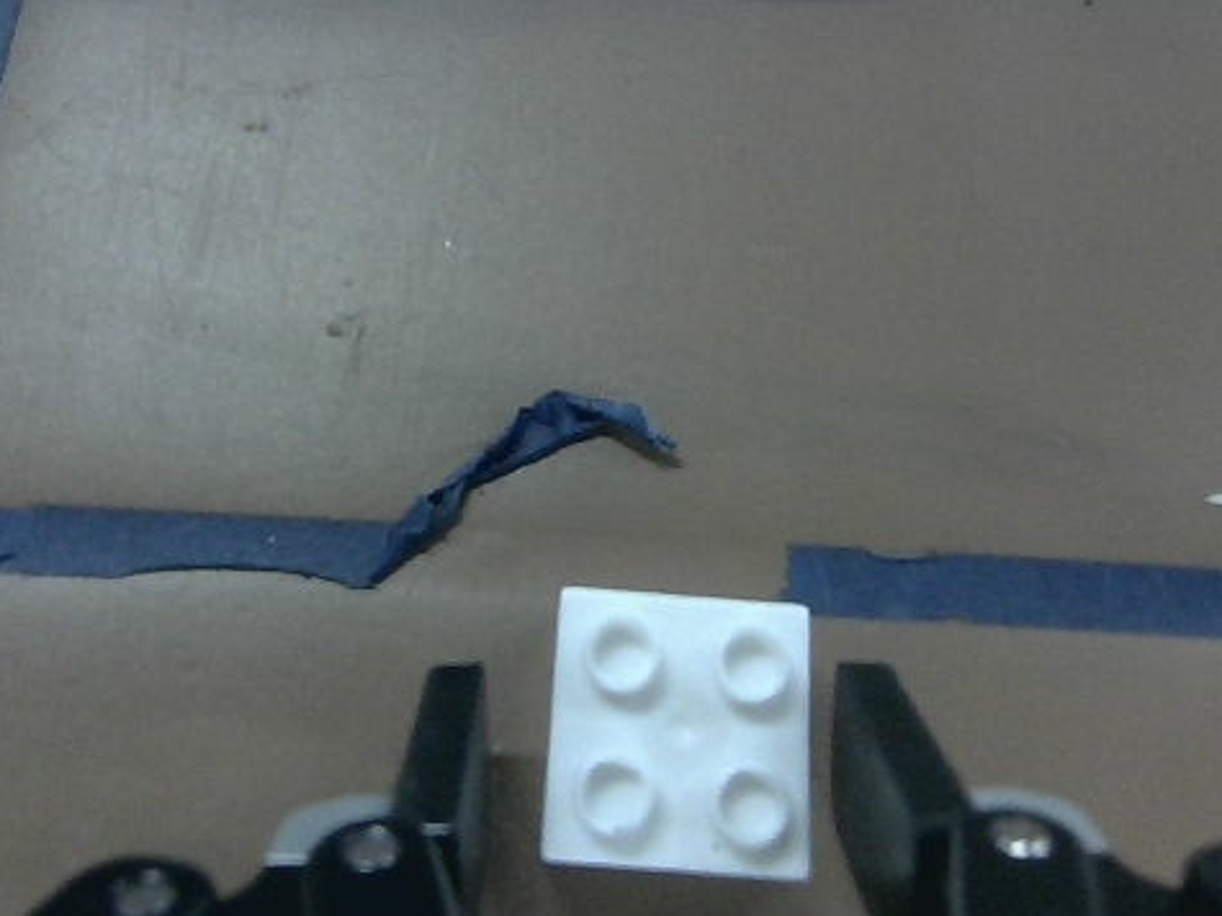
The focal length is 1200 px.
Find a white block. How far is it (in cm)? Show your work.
Position in the image: (683, 690)
Opposite edges: (674, 871), (694, 597)
Size in the image = √((694 - 674)² + (871 - 597)²) = 275 px
Actual size ≈ 3.2 cm
Distance from the camera = focal length × actual size / size in the image = 1200 × 3.2 / 275 = 14.0 cm
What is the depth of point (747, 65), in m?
0.21
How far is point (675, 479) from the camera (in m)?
0.18
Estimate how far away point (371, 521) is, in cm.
17.5
